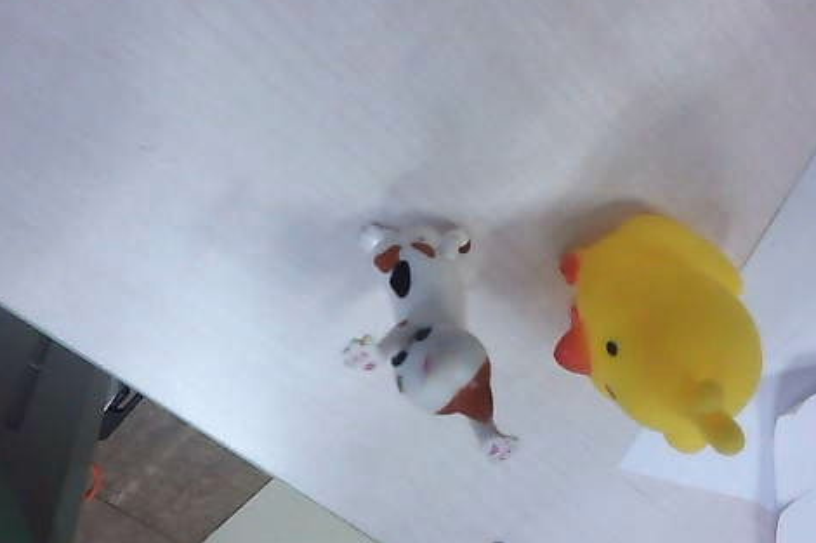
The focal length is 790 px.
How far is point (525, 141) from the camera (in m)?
0.19
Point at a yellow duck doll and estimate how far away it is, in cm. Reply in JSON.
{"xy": [665, 340], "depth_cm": 16.3}
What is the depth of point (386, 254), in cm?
19.0
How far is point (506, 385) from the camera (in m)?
0.22
